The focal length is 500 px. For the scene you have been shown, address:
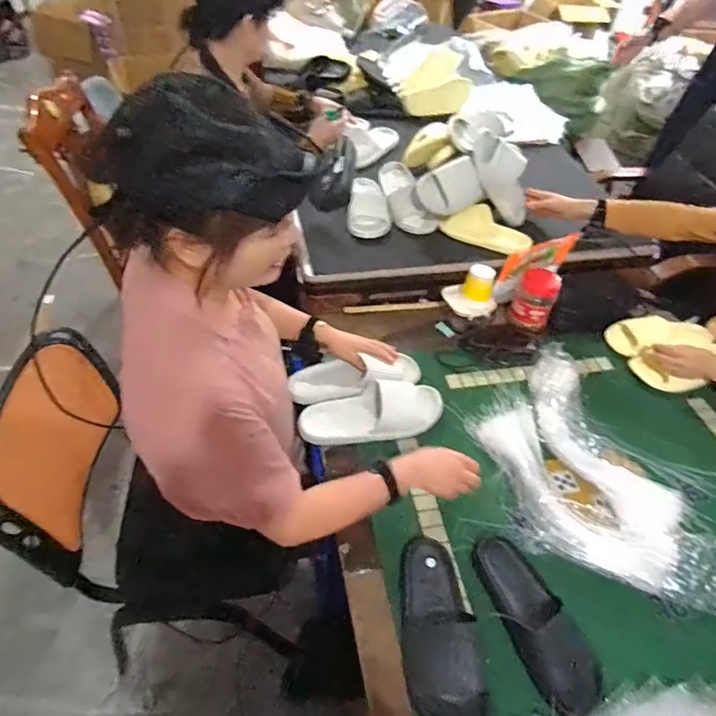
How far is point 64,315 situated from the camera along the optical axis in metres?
1.871

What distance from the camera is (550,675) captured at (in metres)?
0.672

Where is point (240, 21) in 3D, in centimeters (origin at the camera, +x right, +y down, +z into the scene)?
(-28.0, -79.9, 117.9)

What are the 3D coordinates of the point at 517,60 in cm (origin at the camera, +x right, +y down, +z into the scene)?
(59.9, -112.2, 186.9)

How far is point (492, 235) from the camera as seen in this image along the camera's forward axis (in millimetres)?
1178

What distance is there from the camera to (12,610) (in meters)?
1.288

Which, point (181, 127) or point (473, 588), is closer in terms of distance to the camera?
point (181, 127)

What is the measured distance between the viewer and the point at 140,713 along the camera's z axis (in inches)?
45.75

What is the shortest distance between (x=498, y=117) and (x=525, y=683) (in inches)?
45.62

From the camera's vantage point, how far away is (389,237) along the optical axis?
4.020 feet

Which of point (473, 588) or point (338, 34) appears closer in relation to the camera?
point (473, 588)

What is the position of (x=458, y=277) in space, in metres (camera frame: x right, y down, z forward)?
(0.242, -0.194, 1.193)

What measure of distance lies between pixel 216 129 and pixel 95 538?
49.13 inches

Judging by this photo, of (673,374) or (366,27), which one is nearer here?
(673,374)

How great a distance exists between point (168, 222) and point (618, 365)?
0.968 m

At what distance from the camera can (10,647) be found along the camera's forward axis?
1.250 metres

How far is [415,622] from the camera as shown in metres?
0.721

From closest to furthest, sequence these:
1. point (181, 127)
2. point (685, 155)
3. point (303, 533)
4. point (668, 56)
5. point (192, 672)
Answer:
point (181, 127) < point (303, 533) < point (192, 672) < point (685, 155) < point (668, 56)

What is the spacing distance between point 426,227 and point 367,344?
15.46 inches

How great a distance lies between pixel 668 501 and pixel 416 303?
0.646 metres

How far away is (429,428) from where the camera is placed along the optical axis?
0.945 m

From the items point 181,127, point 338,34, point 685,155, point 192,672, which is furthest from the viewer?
point 338,34

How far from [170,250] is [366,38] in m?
1.893
